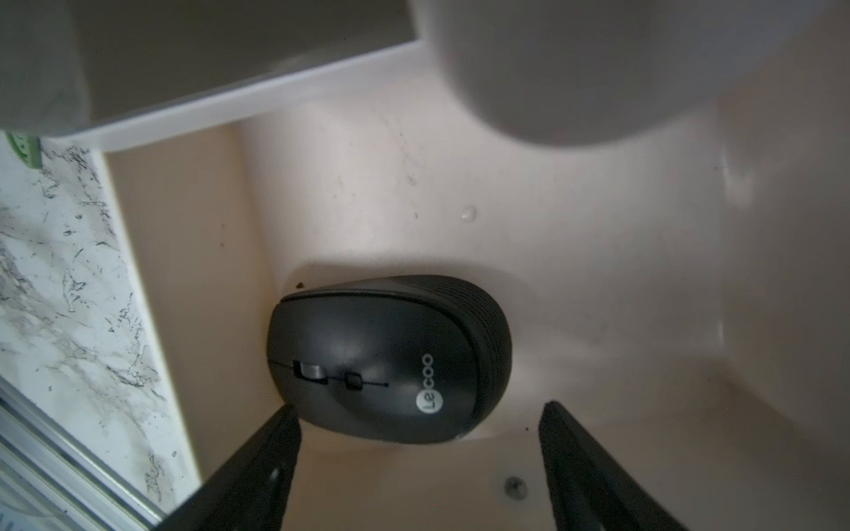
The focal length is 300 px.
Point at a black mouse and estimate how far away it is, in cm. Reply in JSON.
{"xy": [391, 352], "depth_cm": 10.9}
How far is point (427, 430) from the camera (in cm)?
11.0
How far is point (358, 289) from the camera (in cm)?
11.2
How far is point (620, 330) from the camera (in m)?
0.13
